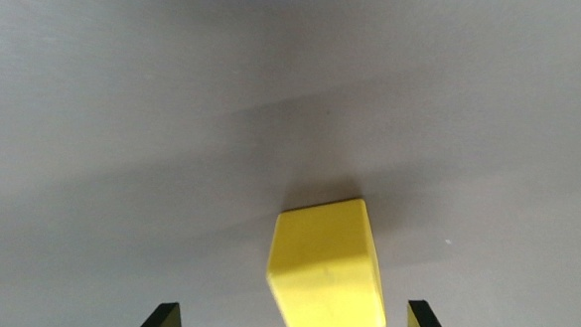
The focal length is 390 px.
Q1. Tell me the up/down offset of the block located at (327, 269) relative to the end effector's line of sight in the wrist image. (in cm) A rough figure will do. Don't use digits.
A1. up by one centimetre

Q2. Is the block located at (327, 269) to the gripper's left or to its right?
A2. right

